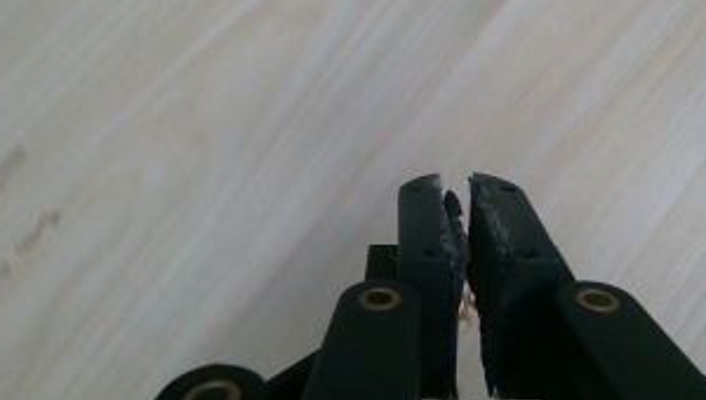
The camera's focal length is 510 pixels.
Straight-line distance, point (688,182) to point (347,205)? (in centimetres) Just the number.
10.9

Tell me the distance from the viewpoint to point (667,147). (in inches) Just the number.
6.0

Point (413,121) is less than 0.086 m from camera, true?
No

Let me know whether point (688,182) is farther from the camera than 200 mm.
No

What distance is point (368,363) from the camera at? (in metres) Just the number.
0.060

